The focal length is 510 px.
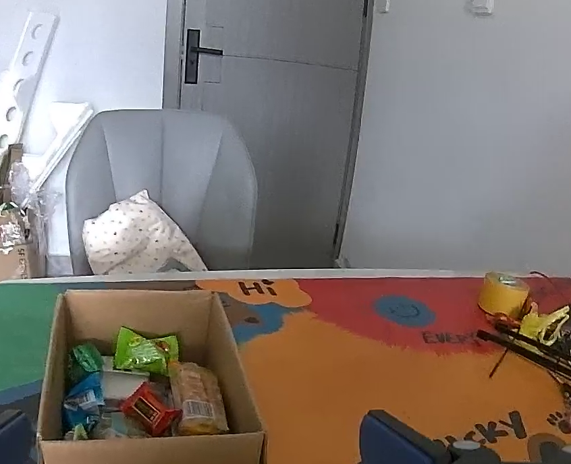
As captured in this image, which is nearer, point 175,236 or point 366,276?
point 366,276

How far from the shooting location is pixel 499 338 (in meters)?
0.678

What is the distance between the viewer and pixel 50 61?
1836 millimetres

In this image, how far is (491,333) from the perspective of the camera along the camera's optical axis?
68.2 centimetres

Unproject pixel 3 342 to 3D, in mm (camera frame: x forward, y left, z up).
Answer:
(524, 335, -127)

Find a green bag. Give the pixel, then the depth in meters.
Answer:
[145, 350], 0.458 meters

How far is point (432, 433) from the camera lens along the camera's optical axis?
491mm

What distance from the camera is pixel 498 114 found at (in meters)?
1.365

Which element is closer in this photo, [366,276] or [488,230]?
[366,276]

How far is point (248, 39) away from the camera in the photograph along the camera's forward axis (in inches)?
80.75

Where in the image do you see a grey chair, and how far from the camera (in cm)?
(162,188), 127.5 cm

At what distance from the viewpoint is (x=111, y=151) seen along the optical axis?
120.5cm

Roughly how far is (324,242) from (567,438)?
2.005 m

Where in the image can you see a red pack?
(150,409)

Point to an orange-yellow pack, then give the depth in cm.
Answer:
(199, 400), 39.2 cm

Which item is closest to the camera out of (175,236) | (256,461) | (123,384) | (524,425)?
(256,461)

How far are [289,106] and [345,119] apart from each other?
0.273 m

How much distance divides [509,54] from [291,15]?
3.483 ft

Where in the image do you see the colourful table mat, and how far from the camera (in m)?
[337,397], 0.530 m

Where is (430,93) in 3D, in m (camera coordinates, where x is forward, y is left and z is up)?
(1.720, -0.529, 0.502)

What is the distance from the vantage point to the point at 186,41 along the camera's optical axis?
6.489 ft

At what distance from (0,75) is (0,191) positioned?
0.510 metres
